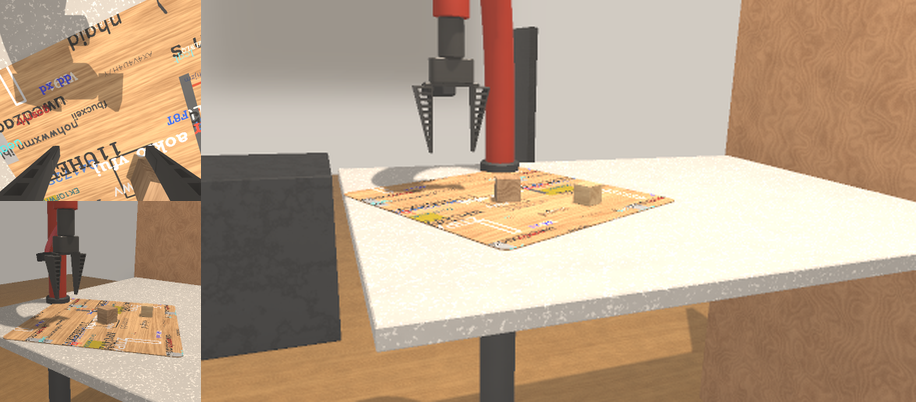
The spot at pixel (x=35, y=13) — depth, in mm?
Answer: 153
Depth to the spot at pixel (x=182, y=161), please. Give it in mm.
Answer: 206
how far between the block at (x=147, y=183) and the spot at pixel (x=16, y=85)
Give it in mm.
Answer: 219
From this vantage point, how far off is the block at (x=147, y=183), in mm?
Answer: 164
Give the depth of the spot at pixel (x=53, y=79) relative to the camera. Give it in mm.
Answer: 169
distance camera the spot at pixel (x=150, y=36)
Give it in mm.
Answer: 165
